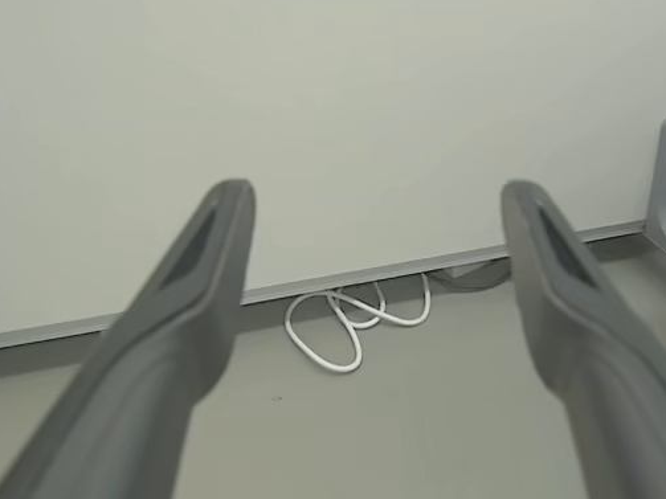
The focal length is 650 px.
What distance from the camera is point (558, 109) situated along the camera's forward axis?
77.8 cm

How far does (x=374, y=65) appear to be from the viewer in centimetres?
70.7

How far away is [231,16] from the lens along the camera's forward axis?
0.652 meters

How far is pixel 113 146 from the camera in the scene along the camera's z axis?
0.712 m

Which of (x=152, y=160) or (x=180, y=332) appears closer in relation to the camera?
(x=180, y=332)

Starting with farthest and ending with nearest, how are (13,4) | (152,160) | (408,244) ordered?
(408,244)
(152,160)
(13,4)

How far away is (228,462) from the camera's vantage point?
74.1 cm

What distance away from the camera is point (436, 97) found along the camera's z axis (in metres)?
0.740

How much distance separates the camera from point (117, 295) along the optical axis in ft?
2.686

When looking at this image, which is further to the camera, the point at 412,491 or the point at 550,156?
the point at 550,156

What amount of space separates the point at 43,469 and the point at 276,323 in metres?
0.855

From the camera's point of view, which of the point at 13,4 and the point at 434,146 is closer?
the point at 13,4

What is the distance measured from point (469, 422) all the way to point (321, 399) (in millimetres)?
175

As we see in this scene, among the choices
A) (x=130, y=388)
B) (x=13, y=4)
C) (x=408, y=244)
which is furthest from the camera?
(x=408, y=244)

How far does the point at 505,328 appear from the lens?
2.846ft

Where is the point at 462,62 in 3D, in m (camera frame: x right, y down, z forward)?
(0.150, -0.216, 0.722)

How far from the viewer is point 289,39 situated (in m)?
0.674

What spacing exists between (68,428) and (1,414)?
0.856m

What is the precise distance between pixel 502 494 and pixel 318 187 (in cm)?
38.7

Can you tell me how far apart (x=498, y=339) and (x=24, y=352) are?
0.620 metres

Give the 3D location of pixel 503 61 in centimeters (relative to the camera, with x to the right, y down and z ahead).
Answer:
(20.0, -22.1, 72.9)

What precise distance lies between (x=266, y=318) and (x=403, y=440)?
0.902 ft

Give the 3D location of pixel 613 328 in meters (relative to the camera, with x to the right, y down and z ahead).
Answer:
(0.030, 0.009, 0.068)
